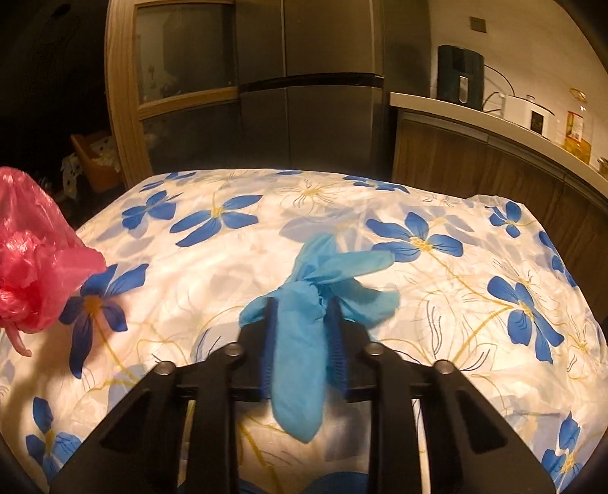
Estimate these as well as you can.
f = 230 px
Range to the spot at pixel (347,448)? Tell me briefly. Maybe 7.6 centimetres.
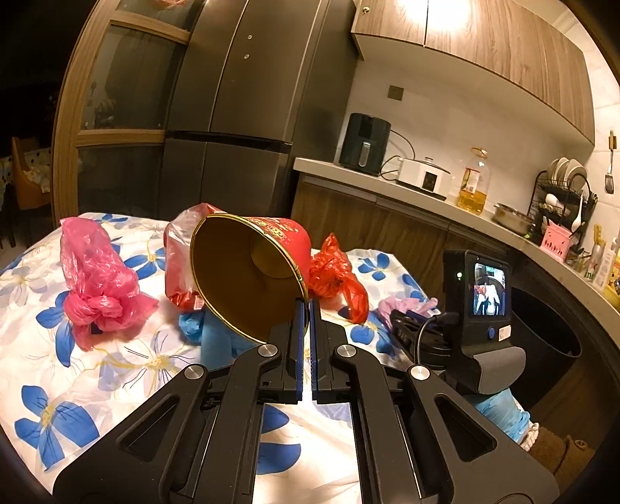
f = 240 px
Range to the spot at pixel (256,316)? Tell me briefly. Maybe 15.4 centimetres.
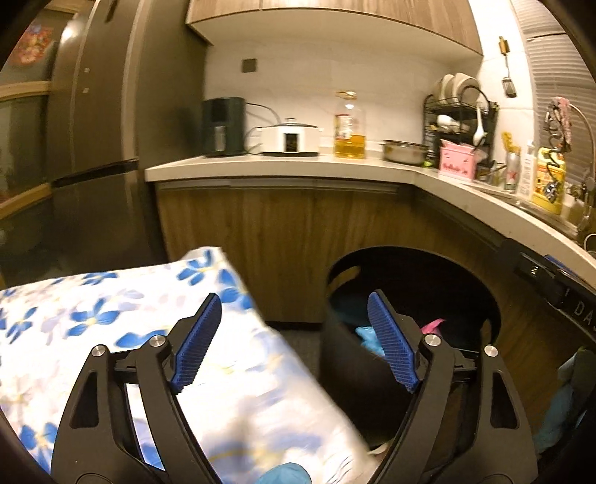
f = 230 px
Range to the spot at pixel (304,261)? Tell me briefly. Maybe 85.2 centimetres.
